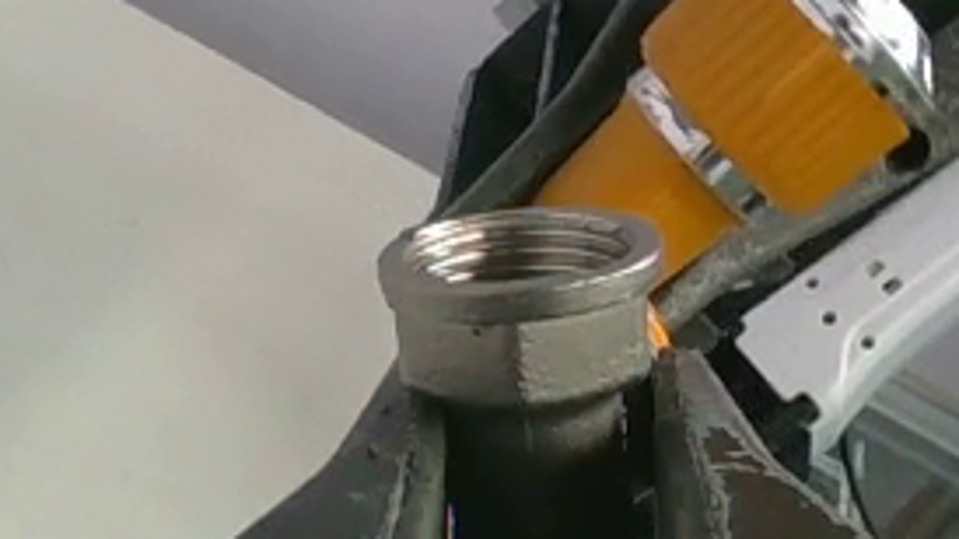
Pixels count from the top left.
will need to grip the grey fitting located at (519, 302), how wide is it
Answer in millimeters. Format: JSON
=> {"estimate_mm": 22}
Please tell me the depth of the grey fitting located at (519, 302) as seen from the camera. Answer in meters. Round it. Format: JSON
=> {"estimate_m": 0.12}
